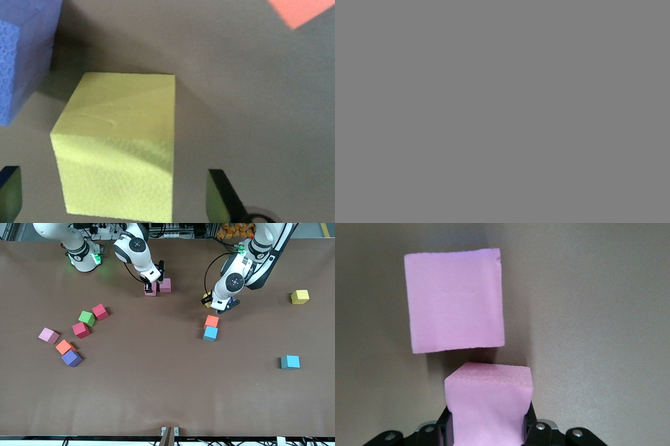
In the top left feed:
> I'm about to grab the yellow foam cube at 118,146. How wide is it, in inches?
Somewhere near 2.4 in.
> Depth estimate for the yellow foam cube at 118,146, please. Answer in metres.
Estimated at 0.151 m.
